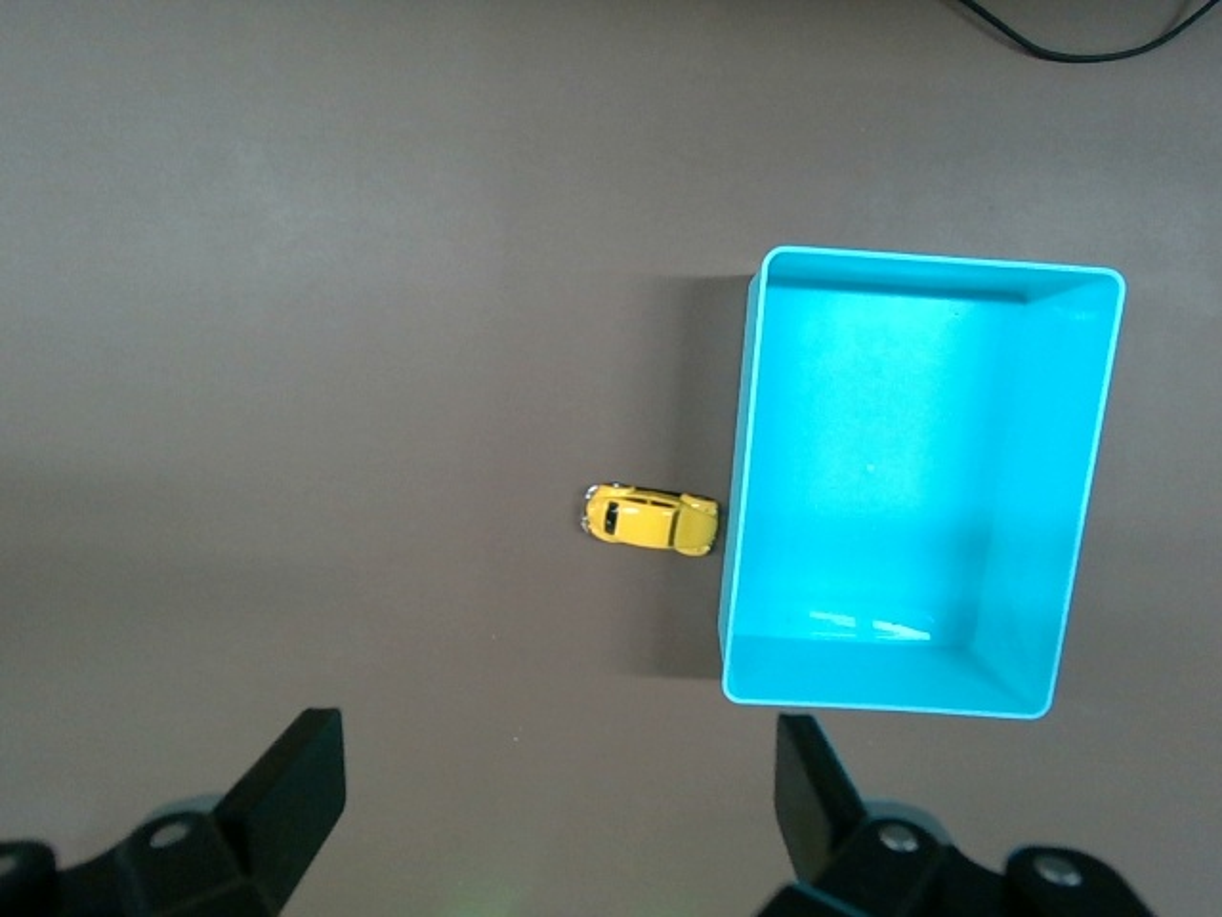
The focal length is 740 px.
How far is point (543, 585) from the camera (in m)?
0.631
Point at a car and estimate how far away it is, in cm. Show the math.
Position in the image: (650, 522)
Edges: (583, 507), (718, 530)
Size in pixels = sqrt((718 - 583)^2 + (530 - 507)^2) = 137 px
Physical size: about 11.0 cm
Distance = focal length * physical size / size in pixels = 740 * 11.0 / 137 = 59.4 cm
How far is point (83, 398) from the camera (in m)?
0.603
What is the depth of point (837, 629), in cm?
64.0
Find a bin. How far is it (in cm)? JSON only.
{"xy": [917, 461], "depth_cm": 61.3}
